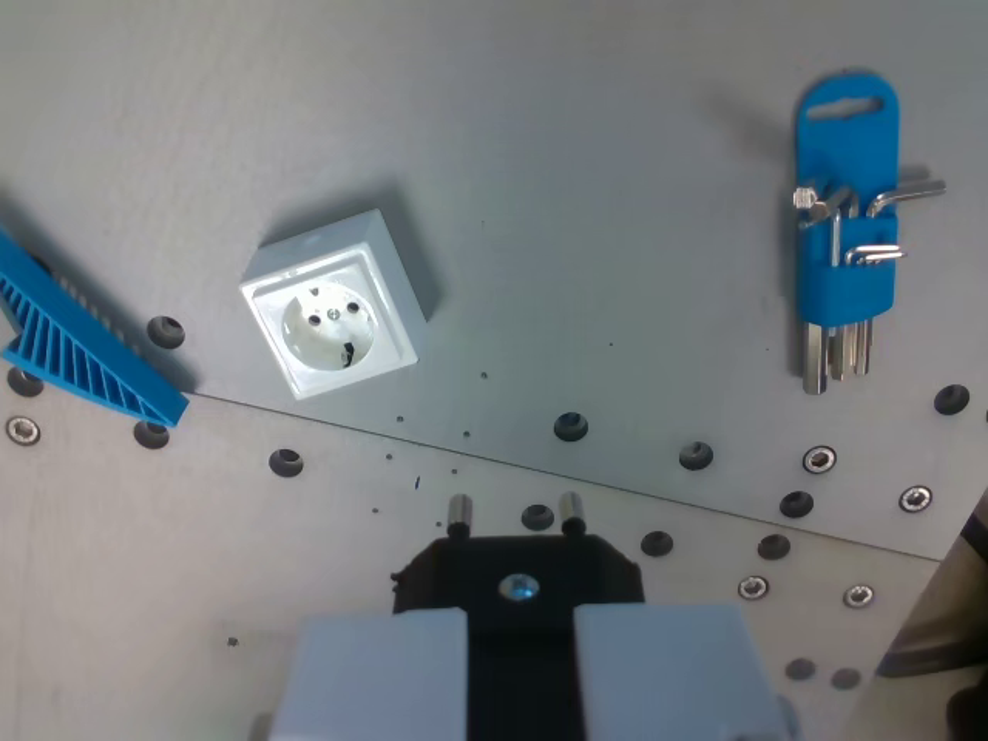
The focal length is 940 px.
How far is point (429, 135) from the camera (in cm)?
42.2
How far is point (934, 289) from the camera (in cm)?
45.9
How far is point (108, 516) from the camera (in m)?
0.52
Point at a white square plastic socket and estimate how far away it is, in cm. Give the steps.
Location: (328, 292)
Endpoints: (308, 232), (357, 380)
Size in pixels = √((357 − 308)² + (380 − 232)²) = 156 px
Real size ≈ 7.2 cm
Depth = focal length × real size / size in pixels = 940 × 7.2 / 156 = 43.4 cm
